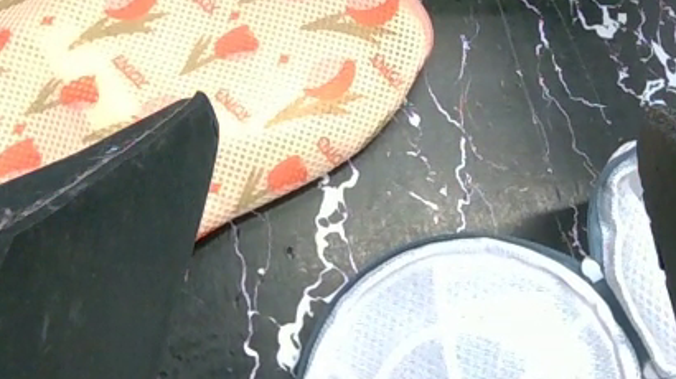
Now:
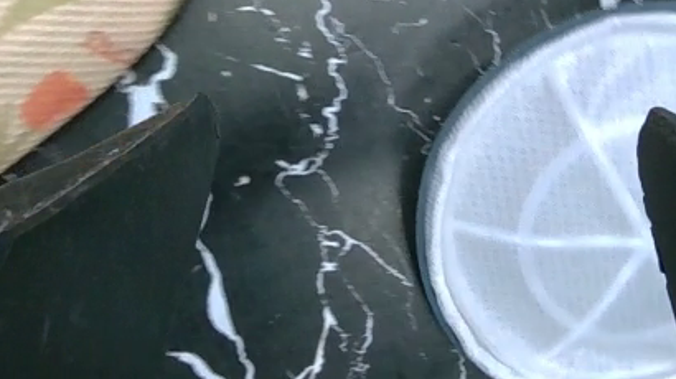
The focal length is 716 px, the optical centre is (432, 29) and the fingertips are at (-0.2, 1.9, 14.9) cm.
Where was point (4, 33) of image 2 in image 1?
[274, 124]
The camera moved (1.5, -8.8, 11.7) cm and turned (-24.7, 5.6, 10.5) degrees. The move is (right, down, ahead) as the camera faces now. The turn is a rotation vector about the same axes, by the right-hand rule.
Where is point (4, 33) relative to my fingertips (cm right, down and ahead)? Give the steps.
Match in image 1: (274, 124)
Lens distortion: small
Corrected for the turn = (274, 124) rotated by (24.7, -5.6, -10.5) degrees = (184, -155)
Parallax in y = -155 − 33 = -188 px
Pixels from centre = -155 − 29 = -184 px
Depth = (focal length × move down − pixels from centre × move ahead) ÷ parallax = (716 × (-8.8) − (-184) × 11.7) ÷ (-188) = (-6300.8 − (-2152.8)) ÷ (-188) = -4148 ÷ (-188) = 22.1 cm
Right of the camera ≈ -13.4 cm
Down from the camera ≈ 0.1 cm
From the fingertips = (right, down, depth) − fingertips = (-13.4, 0.1, 22.1) − (-0.2, 1.9, 14.9) = (-13.2, -1.8, 7.2) cm
Between the fingers? no
